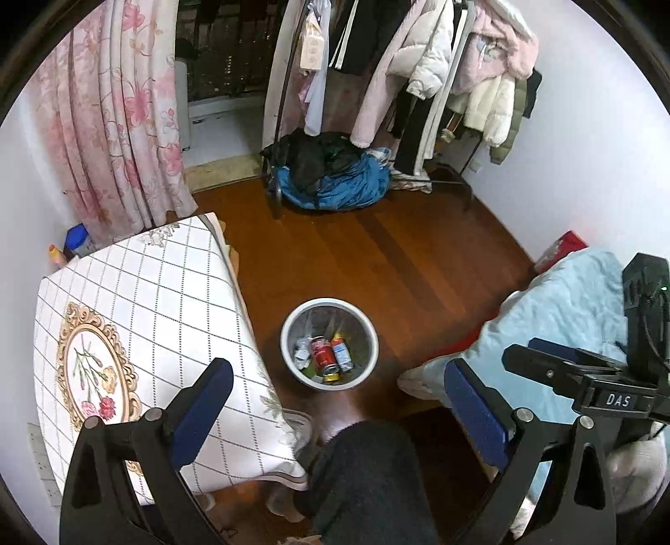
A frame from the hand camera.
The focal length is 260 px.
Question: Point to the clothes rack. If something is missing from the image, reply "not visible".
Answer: (281,112)

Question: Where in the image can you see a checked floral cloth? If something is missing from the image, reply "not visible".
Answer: (138,318)

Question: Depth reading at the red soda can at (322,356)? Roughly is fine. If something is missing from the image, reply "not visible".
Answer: About 715 mm.

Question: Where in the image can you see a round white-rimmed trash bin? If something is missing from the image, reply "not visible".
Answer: (289,325)

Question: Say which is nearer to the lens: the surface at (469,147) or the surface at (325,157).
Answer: The surface at (325,157).

